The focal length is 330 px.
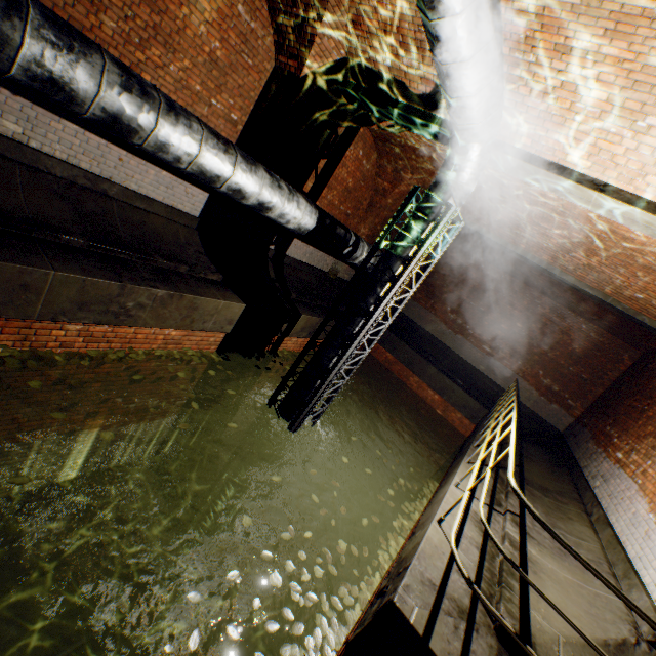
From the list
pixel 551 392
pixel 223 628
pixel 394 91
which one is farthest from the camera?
pixel 551 392

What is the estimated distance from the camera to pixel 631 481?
6.05 meters

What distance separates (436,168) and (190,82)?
583 cm

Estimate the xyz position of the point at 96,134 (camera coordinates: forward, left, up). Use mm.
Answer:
(5094, 3590, 3001)

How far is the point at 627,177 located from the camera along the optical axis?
3814 millimetres

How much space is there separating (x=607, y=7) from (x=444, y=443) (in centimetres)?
1175

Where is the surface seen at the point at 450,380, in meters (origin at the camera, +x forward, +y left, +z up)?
(11.98, -4.47, -1.93)

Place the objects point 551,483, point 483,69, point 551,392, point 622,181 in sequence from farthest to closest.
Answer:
point 551,392, point 551,483, point 622,181, point 483,69

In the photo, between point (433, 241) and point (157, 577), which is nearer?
point (433, 241)

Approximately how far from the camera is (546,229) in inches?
291

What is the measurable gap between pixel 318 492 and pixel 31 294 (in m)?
9.60

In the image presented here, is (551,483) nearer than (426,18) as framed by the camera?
No

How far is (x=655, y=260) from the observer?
5.77 m

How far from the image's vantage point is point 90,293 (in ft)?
13.7

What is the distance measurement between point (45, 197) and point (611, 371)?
1593cm

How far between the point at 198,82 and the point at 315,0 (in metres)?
2.26

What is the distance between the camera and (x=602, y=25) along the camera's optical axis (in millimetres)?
2777

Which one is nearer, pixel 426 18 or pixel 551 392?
pixel 426 18

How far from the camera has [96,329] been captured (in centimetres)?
462

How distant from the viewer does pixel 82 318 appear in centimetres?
431

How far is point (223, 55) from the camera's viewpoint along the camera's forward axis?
18.4 ft

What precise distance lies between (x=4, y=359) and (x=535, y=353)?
14.8m

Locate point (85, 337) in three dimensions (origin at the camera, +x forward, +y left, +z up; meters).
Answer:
(4.58, 3.38, -0.14)
